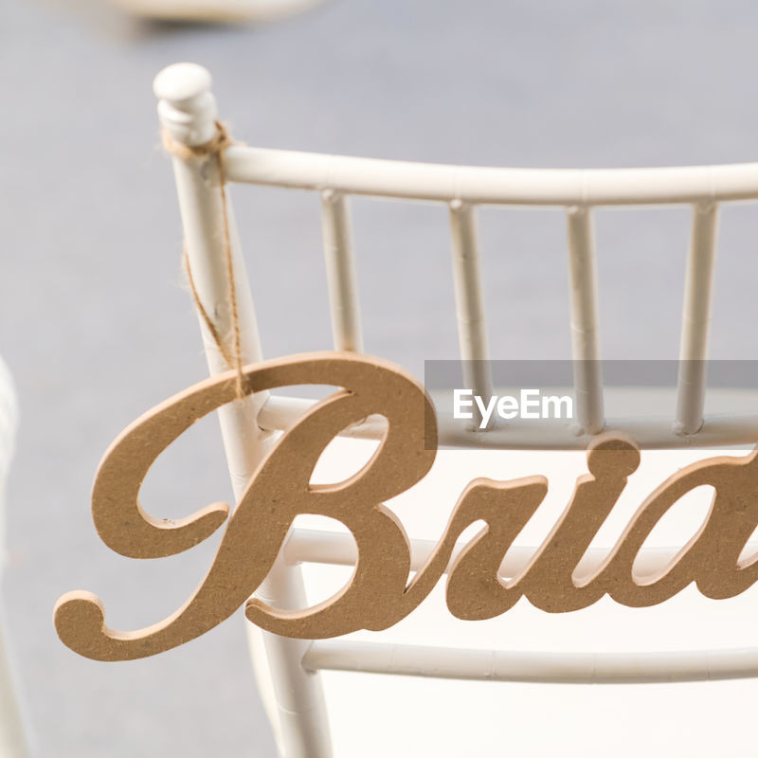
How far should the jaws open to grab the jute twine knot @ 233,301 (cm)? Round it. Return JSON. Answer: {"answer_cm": 3}
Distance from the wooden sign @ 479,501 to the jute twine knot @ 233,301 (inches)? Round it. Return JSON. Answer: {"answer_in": 8}
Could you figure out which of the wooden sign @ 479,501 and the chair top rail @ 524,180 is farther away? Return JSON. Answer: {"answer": "wooden sign"}
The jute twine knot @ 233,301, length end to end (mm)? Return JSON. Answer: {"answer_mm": 151}
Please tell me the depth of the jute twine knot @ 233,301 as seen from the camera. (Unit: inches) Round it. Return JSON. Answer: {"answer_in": 42}
